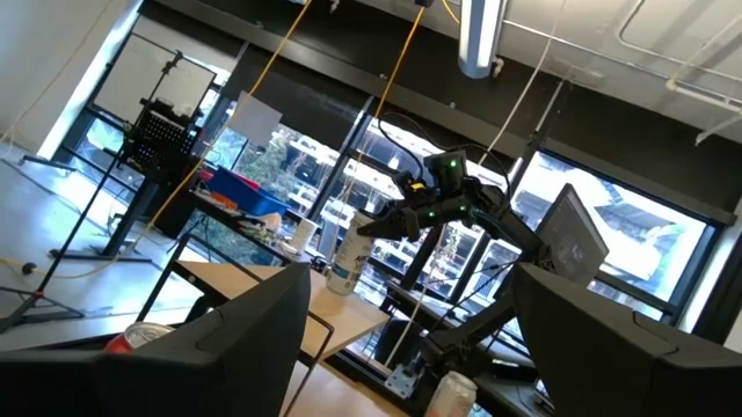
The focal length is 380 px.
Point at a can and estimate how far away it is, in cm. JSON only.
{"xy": [354, 253], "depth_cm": 68.4}
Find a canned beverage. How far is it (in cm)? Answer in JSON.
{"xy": [455, 397], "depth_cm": 64.1}
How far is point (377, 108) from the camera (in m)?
3.56
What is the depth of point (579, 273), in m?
1.24
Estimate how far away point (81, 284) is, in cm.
222.9
